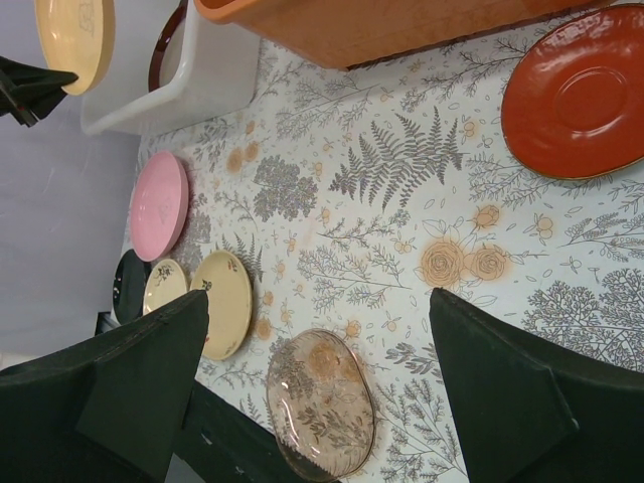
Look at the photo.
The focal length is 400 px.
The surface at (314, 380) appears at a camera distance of 43.5 cm.
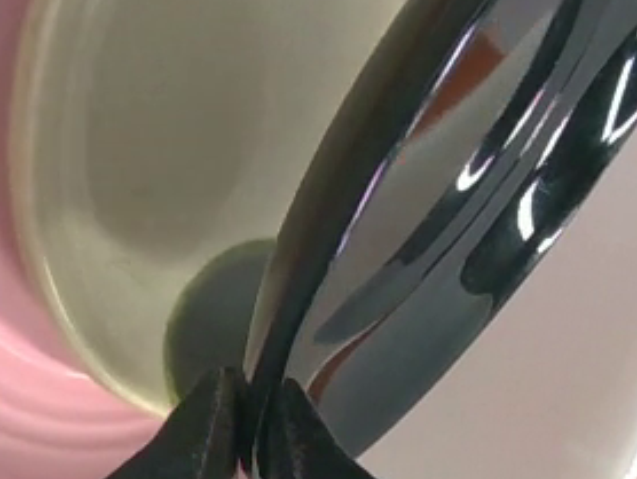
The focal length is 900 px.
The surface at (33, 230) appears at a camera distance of 16.7 cm.
